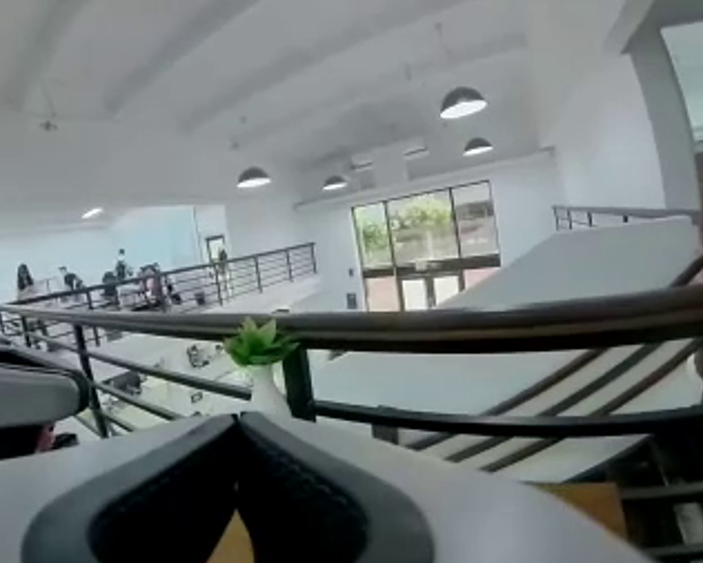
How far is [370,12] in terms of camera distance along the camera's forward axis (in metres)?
3.57

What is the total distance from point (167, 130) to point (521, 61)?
6.07 meters

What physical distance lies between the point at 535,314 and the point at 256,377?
591 millimetres

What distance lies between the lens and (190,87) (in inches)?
160.86

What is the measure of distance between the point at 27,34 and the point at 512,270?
4.68m

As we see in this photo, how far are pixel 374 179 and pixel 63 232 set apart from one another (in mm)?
6249

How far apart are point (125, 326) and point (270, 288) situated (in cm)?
557.9

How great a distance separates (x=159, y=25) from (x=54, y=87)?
5.820ft

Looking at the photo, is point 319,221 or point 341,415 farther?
point 319,221

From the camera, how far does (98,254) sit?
185.61 inches

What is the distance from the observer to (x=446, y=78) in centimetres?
533.0

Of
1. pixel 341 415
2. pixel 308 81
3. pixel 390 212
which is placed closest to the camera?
pixel 341 415

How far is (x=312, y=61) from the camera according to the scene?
163.19 inches

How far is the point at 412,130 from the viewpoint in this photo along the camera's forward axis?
23.073ft

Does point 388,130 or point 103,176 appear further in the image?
point 388,130

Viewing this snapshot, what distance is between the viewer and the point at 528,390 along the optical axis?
2.10 m

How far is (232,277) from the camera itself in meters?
6.15

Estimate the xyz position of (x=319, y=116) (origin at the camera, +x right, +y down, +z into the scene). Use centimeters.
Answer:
(-45.6, -292.4, 564.2)

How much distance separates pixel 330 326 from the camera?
78.9 cm

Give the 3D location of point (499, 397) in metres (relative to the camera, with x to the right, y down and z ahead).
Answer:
(0.963, 0.727, 2.172)

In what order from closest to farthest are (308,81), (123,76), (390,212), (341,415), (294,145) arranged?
(341,415), (123,76), (308,81), (294,145), (390,212)

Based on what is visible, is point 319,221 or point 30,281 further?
point 319,221

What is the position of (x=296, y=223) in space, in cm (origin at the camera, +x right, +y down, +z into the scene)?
(-114.0, -124.9, 715.5)
